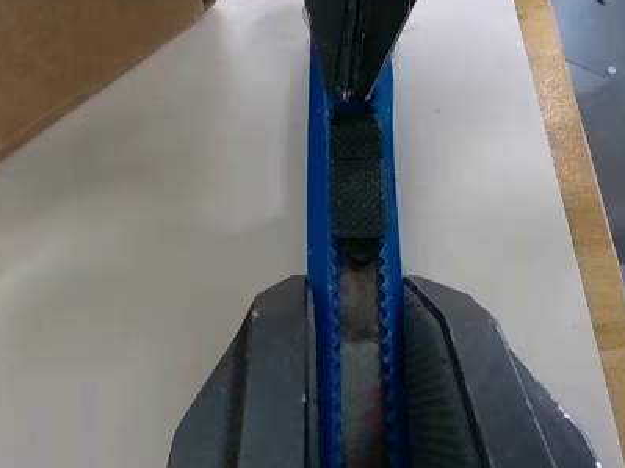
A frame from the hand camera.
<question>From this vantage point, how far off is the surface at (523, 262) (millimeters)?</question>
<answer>About 109 mm from the camera.</answer>
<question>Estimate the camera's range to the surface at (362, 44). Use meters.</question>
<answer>I'd estimate 0.096 m.</answer>
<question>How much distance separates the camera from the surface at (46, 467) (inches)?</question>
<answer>About 3.7 in from the camera.</answer>
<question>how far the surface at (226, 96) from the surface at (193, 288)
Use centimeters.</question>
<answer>It's about 4.1 cm.</answer>
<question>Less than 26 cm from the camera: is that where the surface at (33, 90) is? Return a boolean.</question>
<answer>True</answer>
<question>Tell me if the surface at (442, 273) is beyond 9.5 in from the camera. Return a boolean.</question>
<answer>False</answer>
